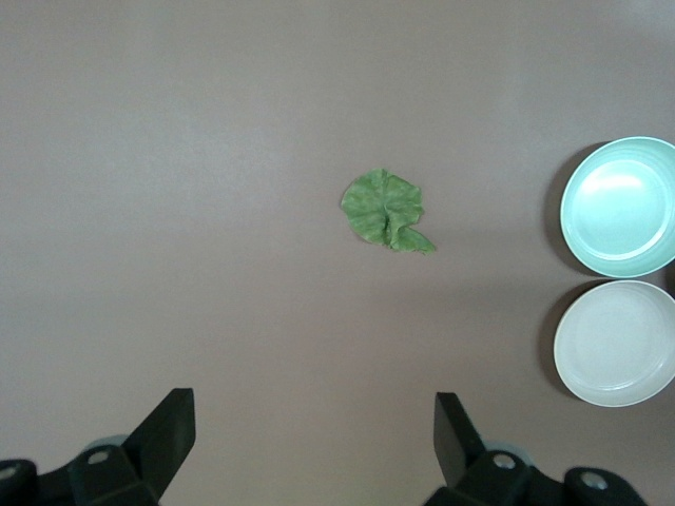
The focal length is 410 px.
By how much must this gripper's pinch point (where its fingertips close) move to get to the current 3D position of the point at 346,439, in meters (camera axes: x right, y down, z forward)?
(0.019, 0.228, 0.487)

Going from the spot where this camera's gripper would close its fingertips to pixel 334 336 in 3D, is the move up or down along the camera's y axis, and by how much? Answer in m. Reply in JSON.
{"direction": "down", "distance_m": 0.059}

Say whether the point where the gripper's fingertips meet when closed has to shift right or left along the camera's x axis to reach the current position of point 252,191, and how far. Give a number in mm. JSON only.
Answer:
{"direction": "left", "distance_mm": 118}

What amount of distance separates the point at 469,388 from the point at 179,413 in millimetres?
582

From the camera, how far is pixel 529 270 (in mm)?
609

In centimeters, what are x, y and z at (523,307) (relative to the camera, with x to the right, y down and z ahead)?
(27.7, 7.5, 61.7)

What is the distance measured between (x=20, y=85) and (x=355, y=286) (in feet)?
1.818

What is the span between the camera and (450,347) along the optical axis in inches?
24.70

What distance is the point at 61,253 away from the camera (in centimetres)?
60.7

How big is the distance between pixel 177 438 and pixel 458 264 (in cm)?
52.8

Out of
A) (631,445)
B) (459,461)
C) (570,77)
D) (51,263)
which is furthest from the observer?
(631,445)

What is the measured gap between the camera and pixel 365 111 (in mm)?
575

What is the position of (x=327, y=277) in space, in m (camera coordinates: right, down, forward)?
(-0.020, 0.030, 0.612)

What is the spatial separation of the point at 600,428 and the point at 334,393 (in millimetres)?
427

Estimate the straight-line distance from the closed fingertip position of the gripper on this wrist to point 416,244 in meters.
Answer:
0.458

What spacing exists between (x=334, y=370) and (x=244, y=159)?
1.131 feet

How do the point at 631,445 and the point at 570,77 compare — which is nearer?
the point at 570,77

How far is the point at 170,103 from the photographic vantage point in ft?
1.884

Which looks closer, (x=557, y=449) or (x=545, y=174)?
(x=545, y=174)

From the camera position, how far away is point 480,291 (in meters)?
0.614

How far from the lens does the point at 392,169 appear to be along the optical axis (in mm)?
588

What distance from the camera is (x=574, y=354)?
2.032ft

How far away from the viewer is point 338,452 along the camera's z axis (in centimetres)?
65.5

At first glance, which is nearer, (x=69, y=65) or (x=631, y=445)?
(x=69, y=65)

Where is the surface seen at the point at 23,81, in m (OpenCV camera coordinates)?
(-0.446, -0.247, 0.571)

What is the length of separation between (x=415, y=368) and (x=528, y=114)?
0.408 m

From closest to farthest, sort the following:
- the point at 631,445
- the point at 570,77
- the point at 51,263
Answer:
the point at 570,77
the point at 51,263
the point at 631,445
